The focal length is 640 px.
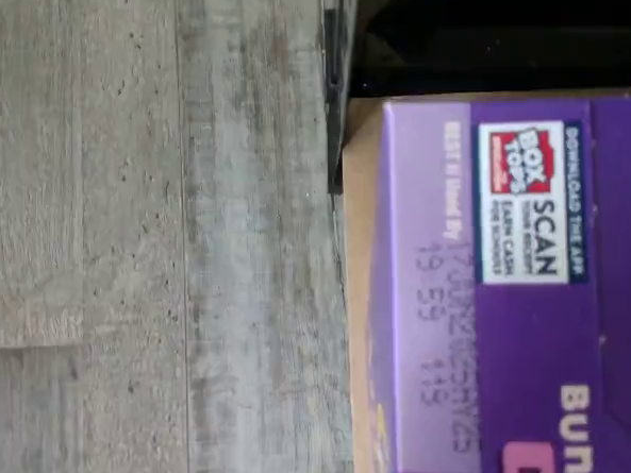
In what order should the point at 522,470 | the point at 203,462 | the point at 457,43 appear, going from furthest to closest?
the point at 203,462, the point at 457,43, the point at 522,470

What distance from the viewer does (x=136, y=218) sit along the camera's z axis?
37.3 cm

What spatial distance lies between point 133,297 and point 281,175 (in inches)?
4.30

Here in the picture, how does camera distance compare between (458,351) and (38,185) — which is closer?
(458,351)

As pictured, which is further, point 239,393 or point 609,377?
point 239,393

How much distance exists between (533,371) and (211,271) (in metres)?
0.29

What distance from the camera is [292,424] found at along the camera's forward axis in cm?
35.9

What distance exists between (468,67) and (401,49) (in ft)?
0.10

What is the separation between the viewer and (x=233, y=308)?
1.204 ft

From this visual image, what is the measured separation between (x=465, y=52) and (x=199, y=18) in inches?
7.74

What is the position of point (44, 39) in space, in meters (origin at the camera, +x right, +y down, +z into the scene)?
(-0.159, -0.115, 0.386)

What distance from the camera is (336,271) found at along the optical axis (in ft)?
1.22

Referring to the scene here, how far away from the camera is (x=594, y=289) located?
96mm

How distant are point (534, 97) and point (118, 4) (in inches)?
9.69

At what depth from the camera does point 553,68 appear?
0.894 feet

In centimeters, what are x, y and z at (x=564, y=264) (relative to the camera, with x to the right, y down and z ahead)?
(3.8, 0.4, 9.7)

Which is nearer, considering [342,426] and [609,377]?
[609,377]

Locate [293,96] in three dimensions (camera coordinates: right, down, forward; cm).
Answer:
(-1.3, -8.3, 38.4)

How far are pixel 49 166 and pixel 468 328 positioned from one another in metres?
0.33

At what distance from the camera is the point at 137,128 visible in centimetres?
38.0

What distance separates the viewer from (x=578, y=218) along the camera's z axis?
98 mm

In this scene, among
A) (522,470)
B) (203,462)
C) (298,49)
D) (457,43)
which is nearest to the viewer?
(522,470)

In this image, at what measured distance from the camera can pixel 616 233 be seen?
0.319ft
